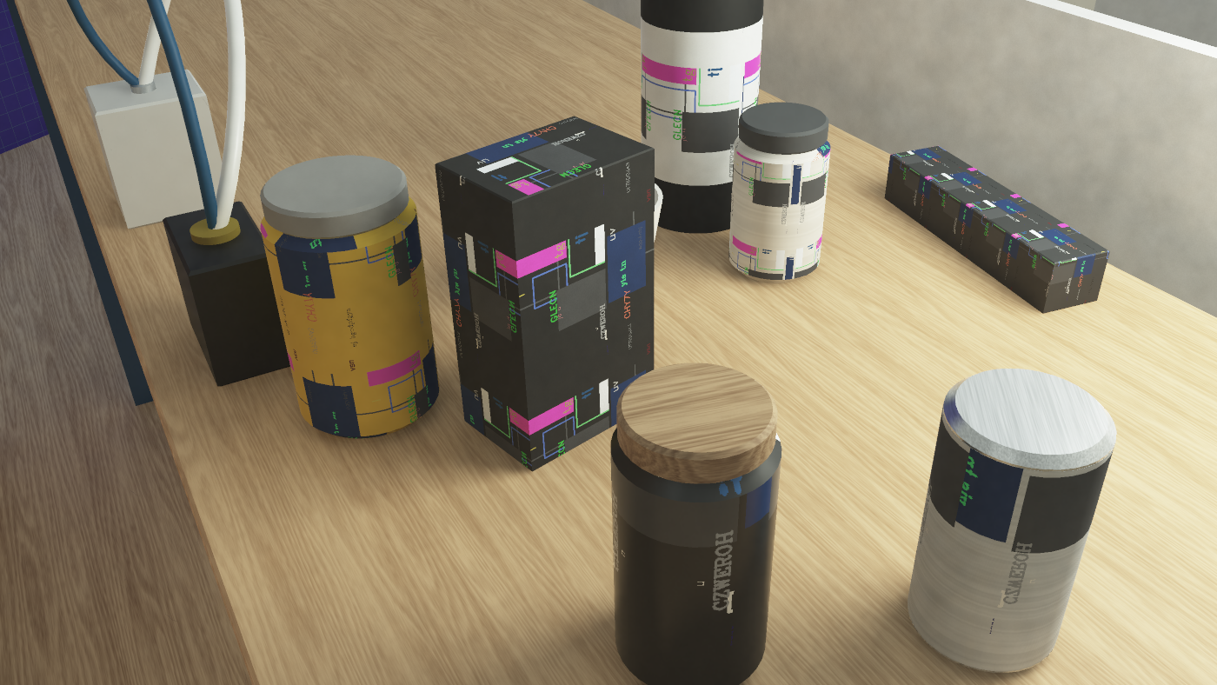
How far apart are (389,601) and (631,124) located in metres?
0.613

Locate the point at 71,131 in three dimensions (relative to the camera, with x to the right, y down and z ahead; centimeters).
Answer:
(-51.2, -20.1, 103.5)

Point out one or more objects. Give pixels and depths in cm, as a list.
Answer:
- jar (694, 523): 40.8 cm

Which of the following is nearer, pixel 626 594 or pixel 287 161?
pixel 626 594

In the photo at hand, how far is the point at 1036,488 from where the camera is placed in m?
0.415

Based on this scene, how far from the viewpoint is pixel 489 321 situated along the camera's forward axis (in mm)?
568

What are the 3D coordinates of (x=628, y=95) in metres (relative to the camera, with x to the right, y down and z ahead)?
(0.020, -0.248, 1.087)

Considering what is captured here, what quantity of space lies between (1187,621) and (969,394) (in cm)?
16.9

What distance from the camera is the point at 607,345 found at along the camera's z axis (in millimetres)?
597

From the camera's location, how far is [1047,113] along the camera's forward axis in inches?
34.56

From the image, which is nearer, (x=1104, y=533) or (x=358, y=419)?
(x=1104, y=533)

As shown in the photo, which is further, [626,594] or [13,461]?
[13,461]

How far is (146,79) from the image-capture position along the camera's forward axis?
0.839m

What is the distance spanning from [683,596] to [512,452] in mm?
199

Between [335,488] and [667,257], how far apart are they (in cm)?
31.9

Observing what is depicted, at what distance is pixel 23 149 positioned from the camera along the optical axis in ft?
10.746

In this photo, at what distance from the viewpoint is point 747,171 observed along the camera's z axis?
72.6 cm

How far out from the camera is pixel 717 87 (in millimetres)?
770
